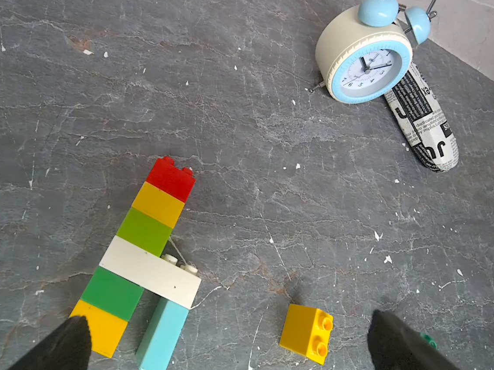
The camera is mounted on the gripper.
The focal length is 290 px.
Q1. I want a half-size crop that excludes the light blue brick at (157, 347). Which half do I discard, left or right?
A1. left

Q2. Are both of these false from the camera's view: 'the light blue brick at (157, 347) is left of the gripper' and 'the gripper is right of the light blue brick at (157, 347)'?
A2. no

